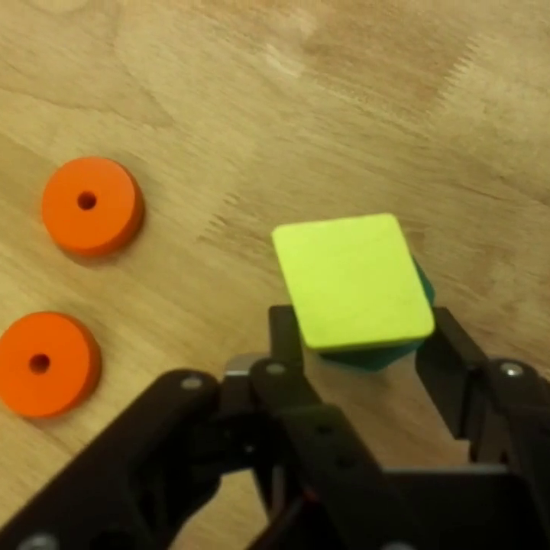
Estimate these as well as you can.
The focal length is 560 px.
Q: Does the yellow cube at pixel (355, 283) have a width larger than 8 centimeters?
A: nope
Q: ok so the yellow cube at pixel (355, 283) and the orange discs at pixel (89, 205), which one is further away from the camera in this shot
A: the orange discs
Q: distance from the yellow cube at pixel (355, 283) to the orange discs at pixel (89, 205)? Use cm. A rough figure will do.
A: about 11 centimeters
